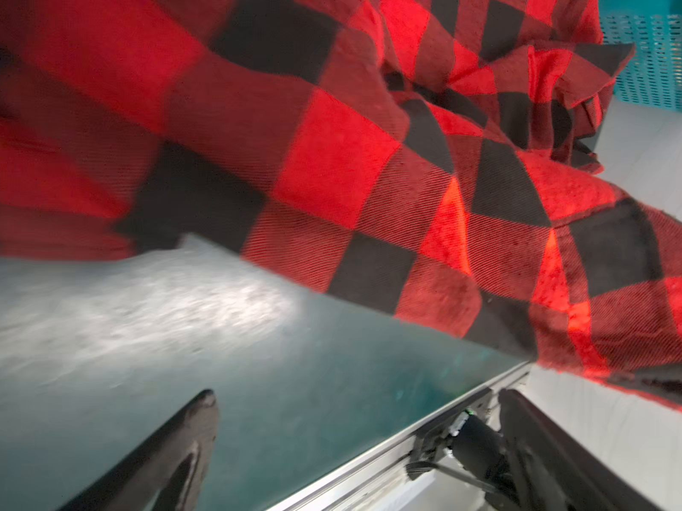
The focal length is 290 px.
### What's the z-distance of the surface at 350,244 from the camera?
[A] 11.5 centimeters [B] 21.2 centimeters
[A] 11.5 centimeters

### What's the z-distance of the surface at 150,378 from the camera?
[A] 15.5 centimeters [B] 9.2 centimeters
[A] 15.5 centimeters

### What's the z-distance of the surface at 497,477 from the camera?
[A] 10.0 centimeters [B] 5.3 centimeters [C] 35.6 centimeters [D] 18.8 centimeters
[C] 35.6 centimeters

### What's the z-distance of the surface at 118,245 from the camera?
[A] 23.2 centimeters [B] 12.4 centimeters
[B] 12.4 centimeters

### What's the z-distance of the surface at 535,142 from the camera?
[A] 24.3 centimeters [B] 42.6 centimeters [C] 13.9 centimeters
[A] 24.3 centimeters

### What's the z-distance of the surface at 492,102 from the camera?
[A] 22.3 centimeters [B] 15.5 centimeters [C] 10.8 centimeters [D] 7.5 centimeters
[A] 22.3 centimeters

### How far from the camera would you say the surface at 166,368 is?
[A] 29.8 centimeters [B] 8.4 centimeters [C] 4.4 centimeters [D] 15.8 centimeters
[D] 15.8 centimeters

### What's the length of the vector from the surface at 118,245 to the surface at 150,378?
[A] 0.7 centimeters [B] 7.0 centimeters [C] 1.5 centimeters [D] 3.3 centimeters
[B] 7.0 centimeters

